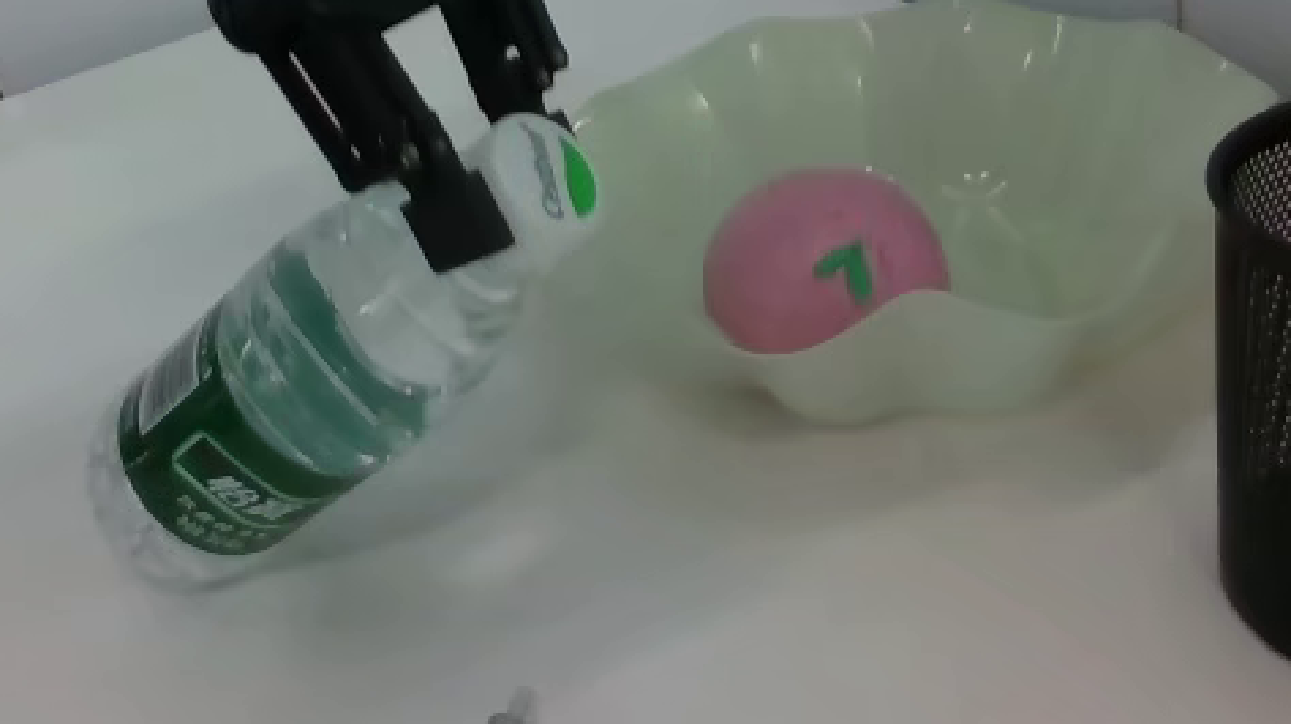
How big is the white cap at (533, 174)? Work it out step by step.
True span ≈ 3.3 cm
Edge pixels: (506, 121), (573, 249)
Apparent span = √((573 − 506)² + (249 − 121)²) = 144 px
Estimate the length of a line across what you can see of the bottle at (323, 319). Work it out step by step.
True span ≈ 5.6 cm
Edge pixels: (268, 258), (426, 431)
Apparent span = √((426 − 268)² + (431 − 258)²) = 234 px
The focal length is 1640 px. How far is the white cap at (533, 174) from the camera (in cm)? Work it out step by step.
Distance = focal length × true span ÷ apparent span = 1640 × 3.3 ÷ 144 = 37.6 cm
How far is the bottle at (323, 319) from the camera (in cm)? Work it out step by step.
Distance = focal length × true span ÷ apparent span = 1640 × 5.6 ÷ 234 = 39.2 cm
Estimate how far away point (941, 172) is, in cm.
56.3
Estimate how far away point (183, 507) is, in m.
0.414
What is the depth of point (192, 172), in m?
0.733
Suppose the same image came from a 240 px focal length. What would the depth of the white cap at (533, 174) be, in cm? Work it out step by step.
Distance = focal length × true span ÷ apparent span = 240 × 3.3 ÷ 144 = 5.5 cm
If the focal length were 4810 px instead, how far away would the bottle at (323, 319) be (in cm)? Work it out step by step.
Distance = focal length × true span ÷ apparent span = 4810 × 5.6 ÷ 234 = 115.1 cm
